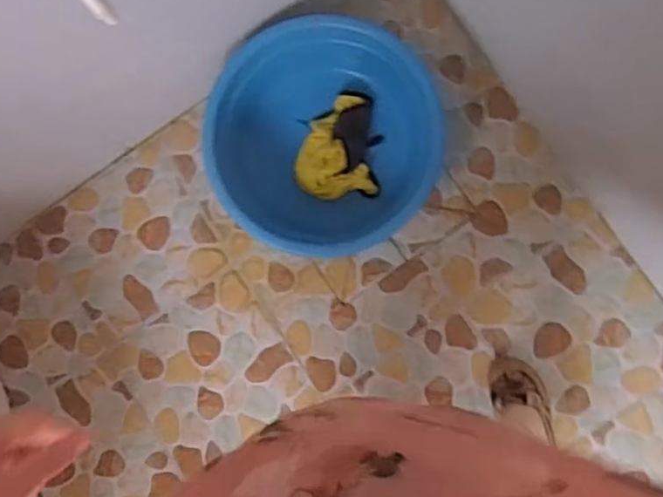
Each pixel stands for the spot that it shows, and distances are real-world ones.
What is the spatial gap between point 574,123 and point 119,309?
0.910 metres

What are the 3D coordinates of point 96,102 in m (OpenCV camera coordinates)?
(-0.436, -0.271, 1.220)

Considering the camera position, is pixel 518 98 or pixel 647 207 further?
pixel 518 98

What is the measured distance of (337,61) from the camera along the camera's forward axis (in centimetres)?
122.5

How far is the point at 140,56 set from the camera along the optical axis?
1217 millimetres

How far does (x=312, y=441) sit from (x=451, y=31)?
856 millimetres

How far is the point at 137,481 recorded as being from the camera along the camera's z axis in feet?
4.132

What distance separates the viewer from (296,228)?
4.116 feet

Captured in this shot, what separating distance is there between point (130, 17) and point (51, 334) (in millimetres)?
628

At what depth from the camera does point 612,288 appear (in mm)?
1197

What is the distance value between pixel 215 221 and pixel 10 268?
439 millimetres

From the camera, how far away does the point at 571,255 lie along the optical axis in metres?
1.232

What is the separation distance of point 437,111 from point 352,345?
0.454 meters

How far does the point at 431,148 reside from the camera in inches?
44.58

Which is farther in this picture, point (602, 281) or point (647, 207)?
point (602, 281)

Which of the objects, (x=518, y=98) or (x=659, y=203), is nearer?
(x=659, y=203)

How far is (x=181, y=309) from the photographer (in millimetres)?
1281

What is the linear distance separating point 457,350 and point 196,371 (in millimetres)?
493

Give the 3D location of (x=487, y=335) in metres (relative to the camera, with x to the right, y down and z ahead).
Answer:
(0.285, 0.159, 1.222)

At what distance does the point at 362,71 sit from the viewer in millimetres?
1247

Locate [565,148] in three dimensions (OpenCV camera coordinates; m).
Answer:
(0.420, -0.179, 1.194)
